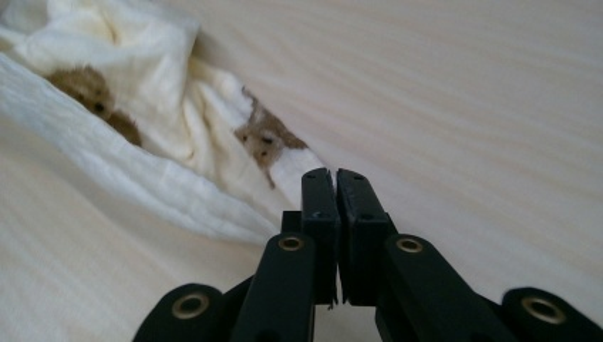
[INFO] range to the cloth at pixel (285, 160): 16 cm
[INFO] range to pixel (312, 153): 16 cm
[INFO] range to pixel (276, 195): 15 cm
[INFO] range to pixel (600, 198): 15 cm
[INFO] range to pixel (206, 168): 15 cm
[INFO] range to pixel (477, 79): 20 cm
